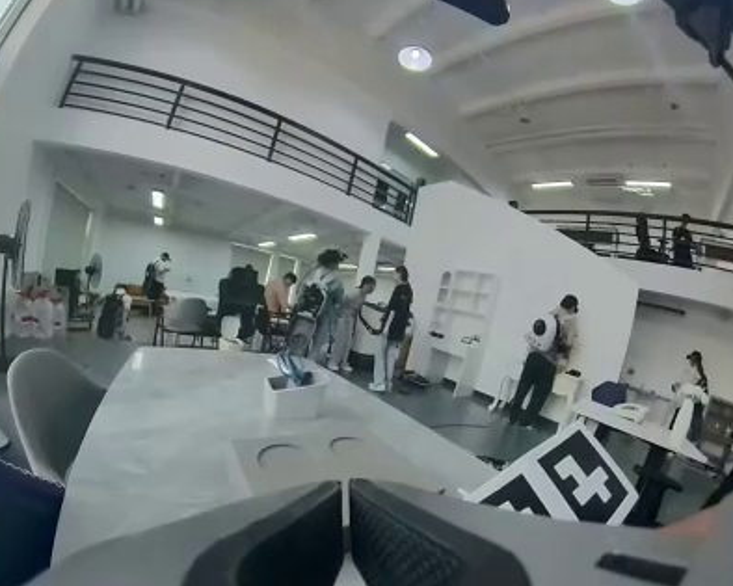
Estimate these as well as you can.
Note to self: check how much farther the point at (519, 136) is from the camera than the point at (438, 380).
Answer:
about 1.80m
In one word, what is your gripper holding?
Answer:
Nothing
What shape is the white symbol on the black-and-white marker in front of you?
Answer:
It is shaped like a plus sign or cross.
I need to know if the box at pixel (293, 400) is closer than 1.2m to the camera. Write 1 for yes and 0 for no.
Answer:
1
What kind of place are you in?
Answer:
A large indoor workspace with a balcony
Is the distance from the camera to the point at (320, 146) greater than the distance to the point at (201, 313)? Write 1 for yes and 0 for no.
Answer:
1
